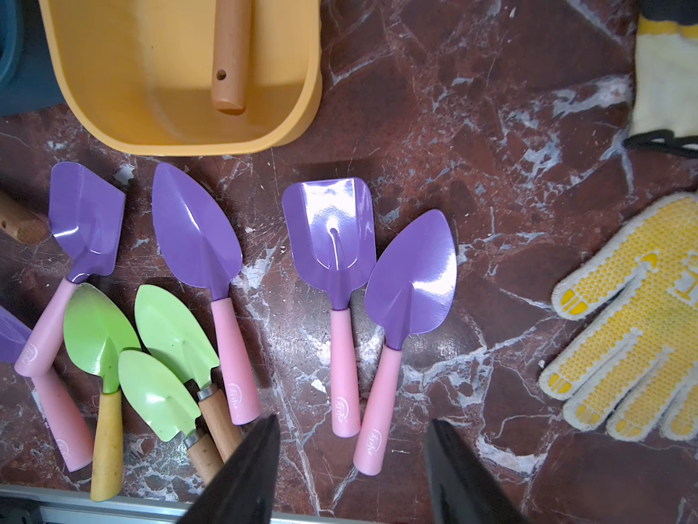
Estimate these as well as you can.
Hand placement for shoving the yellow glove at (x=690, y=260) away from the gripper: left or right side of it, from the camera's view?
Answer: Left
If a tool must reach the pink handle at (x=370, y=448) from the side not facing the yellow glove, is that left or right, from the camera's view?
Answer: Left
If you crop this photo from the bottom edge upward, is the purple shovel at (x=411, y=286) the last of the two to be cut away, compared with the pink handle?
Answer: Yes
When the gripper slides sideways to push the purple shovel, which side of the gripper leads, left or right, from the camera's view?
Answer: Right
